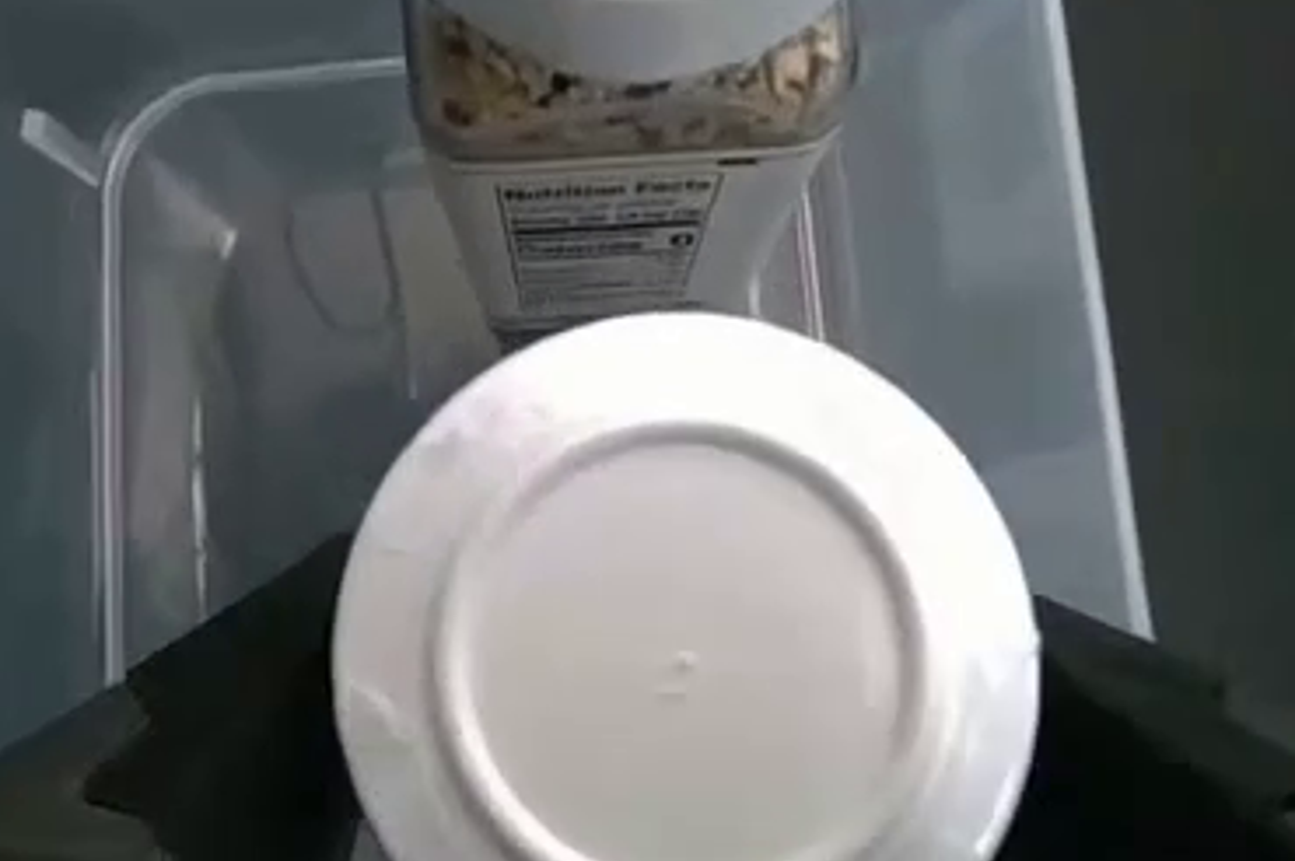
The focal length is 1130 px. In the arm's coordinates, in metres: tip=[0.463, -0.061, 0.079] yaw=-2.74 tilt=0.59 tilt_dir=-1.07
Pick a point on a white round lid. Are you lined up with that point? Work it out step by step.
White round lid: pixel (684, 645)
Spot straight below the gripper: (634, 586)
Error right in the picture ≈ 0.002 m
Error up in the picture ≈ -0.006 m
Picture right, in the arm's axes = (cos(yaw), sin(yaw)) = (cos(-2.74), sin(-2.74)) = (-0.920, -0.391)
Picture up, in the arm's axes = (-sin(yaw), cos(yaw)) = (0.391, -0.920)
Move = error right × picture right + error up × picture up = 0.002 × (-0.920, -0.391) + (-0.006) × (0.391, -0.920) = (-0.004, 0.005) m
New position = tip + move = (0.463, -0.061) + (-0.004, 0.005) = (0.459, -0.056) m
Distance to move = √((-0.004)² + 0.005²) = 0.006 m
Lined up (within 0.02 m)? 0.006 < 0.02, so yes
